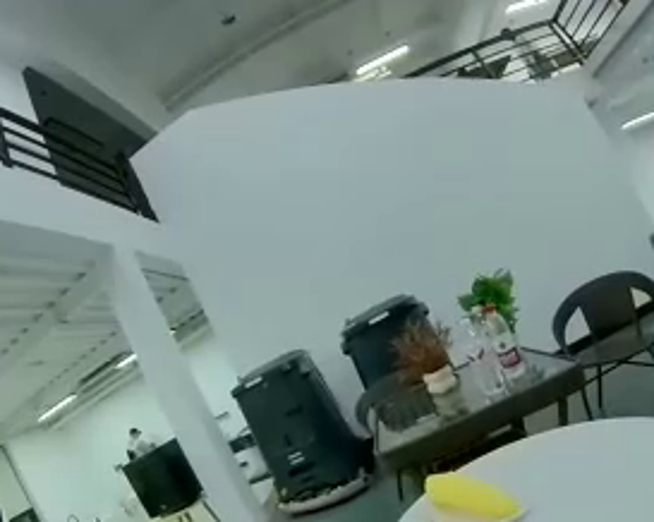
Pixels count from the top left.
Could you check if the point at (473, 494) is closer to the camera than 30 centimetres? Answer: No.
the depth at the spot at pixel (113, 480)? (in cm) A rough figure will do. Say it as you would aloud. Answer: Four hundred forty-two centimetres.
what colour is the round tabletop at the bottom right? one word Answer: White
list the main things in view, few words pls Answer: tables, chairs, dark bins, bottles, plants, railings
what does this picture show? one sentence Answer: A tilted view of a large white-walled indoor space with an upper level behind railings, two big dark bins by the wall, and tables and chairs in the foreground.
Check whether the distance from the camera to the spot at pixel (564, 233) exceeds 190 centimetres. Answer: Yes.
